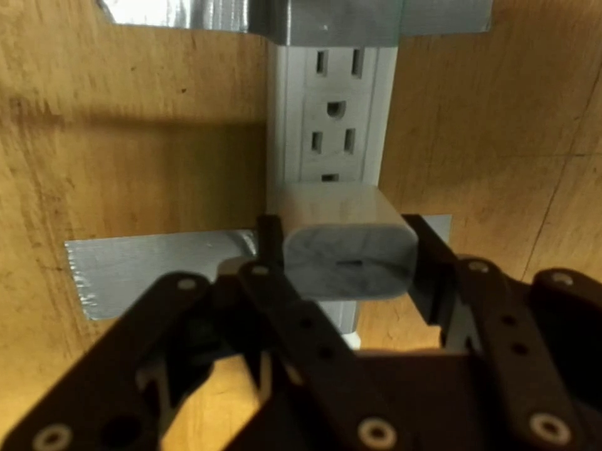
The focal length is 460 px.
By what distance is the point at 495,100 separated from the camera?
0.220 metres

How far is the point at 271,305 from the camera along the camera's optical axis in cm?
10.2

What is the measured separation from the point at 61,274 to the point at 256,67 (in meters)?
0.132

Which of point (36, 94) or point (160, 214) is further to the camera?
point (160, 214)

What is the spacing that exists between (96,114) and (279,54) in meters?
0.078

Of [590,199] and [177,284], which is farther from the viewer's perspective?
[590,199]

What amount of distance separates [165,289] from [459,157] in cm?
16.8

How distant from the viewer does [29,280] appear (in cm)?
20.9

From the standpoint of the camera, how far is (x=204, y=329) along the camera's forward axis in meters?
0.114

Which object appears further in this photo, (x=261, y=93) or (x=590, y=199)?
(x=590, y=199)

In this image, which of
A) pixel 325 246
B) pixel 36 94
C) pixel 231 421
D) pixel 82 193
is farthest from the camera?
pixel 231 421

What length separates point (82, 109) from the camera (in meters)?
0.178

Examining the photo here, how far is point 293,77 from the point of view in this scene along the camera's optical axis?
16.3 centimetres

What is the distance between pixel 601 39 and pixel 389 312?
166 mm

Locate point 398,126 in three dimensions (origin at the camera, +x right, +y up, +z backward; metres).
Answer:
(0.044, 0.045, -0.214)

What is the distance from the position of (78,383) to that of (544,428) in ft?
0.251

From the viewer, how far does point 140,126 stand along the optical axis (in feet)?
0.609

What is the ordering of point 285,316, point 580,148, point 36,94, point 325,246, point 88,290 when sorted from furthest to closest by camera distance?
point 580,148, point 88,290, point 36,94, point 325,246, point 285,316

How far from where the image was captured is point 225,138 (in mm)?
196

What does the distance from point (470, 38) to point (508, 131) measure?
0.051 m

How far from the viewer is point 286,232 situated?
0.150 meters

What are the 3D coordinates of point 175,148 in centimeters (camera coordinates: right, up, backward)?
(-5.4, 3.3, -19.3)

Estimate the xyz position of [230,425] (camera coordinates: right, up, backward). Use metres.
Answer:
(-0.044, -0.125, -0.283)
